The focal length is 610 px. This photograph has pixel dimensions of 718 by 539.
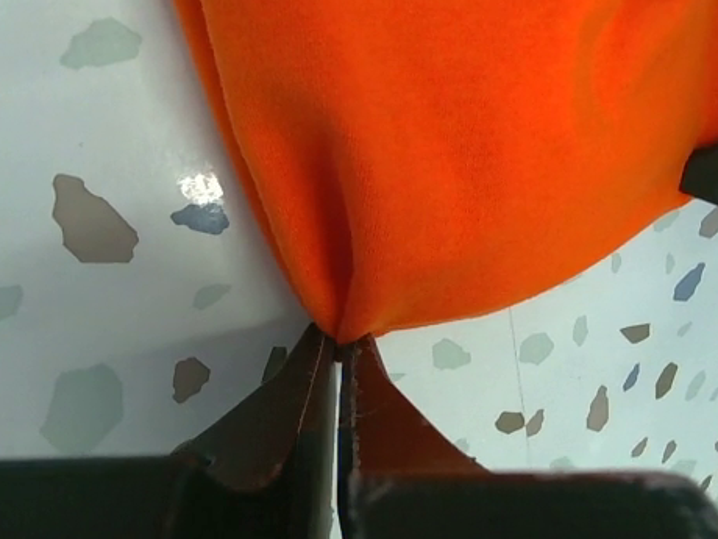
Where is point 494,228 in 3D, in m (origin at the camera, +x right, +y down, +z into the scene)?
(0.031, -0.009, 0.138)

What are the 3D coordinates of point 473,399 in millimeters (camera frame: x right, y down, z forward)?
(36, 40, 190)

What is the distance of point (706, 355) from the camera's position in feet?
0.834

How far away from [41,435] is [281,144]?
0.078 m

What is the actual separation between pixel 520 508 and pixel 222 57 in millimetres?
97

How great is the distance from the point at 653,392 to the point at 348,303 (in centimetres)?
16.7

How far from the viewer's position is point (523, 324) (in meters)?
0.189

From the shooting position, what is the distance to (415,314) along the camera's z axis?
14.7 cm

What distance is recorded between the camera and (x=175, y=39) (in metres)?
0.113

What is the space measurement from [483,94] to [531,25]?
18 millimetres

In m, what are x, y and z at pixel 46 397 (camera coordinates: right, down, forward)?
(-0.063, 0.026, 0.125)

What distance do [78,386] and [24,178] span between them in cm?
4.5

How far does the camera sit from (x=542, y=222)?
148mm

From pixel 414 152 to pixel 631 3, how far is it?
0.239ft

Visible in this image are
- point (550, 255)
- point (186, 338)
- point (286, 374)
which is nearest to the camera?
point (286, 374)

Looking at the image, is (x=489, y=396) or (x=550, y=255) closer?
(x=550, y=255)

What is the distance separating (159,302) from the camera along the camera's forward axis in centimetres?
13.0

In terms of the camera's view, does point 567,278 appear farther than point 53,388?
Yes

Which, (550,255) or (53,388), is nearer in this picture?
(53,388)

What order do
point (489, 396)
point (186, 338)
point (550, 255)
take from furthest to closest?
point (489, 396)
point (550, 255)
point (186, 338)

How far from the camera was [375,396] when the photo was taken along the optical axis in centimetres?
9.8

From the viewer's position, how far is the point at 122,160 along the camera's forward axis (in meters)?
0.116

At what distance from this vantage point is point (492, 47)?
12.2 cm
